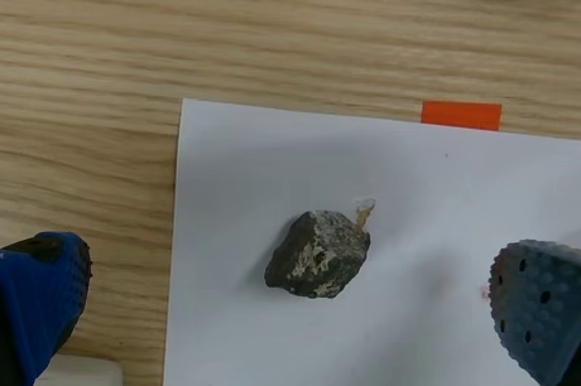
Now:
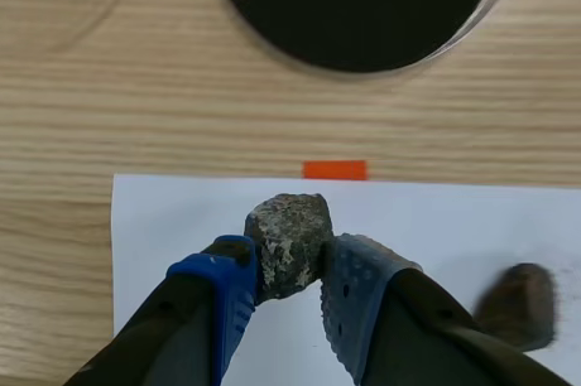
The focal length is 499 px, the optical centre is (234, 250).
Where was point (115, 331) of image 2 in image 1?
[172, 291]
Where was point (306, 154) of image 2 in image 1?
[428, 91]
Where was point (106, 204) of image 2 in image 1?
[172, 137]
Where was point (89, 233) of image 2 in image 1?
[148, 172]
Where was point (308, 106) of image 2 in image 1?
[442, 28]
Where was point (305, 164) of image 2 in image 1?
[424, 104]
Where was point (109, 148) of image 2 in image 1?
[180, 63]
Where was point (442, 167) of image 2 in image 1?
out of view
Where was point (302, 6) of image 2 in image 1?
out of view
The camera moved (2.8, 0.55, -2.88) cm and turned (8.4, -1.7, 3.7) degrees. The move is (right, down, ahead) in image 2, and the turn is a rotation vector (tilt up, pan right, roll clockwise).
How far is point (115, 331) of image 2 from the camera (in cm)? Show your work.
In image 1: (172, 291)
Lens distortion: small
Without the rotation = (172, 291) rotated by (-8.4, 1.7, -3.7) degrees = (191, 369)
Parallax in x = 191 - 115 = 76 px
Pixels from centre = 191 - 234 = -43 px
Depth = (focal length · move right - pixels from centre · move ahead) / parallax = (499 · 2.8 - (-43) · (-2.88)) / 76 = (1397.2 - 123.84) / 76 = 1273.36 / 76 = 16.8 cm
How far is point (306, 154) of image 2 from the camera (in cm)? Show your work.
In image 1: (428, 91)
Lens distortion: small
Without the rotation = (428, 91) rotated by (-8.4, 1.7, -3.7) degrees = (430, 155)
Parallax in x = 430 - 306 = 124 px
Pixels from centre = 430 - 234 = 196 px
Depth = (focal length · move right - pixels from centre · move ahead) / parallax = (499 · 2.8 - 196 · (-2.88)) / 124 = (1397.2 - (-564.48)) / 124 = 1961.68 / 124 = 15.8 cm
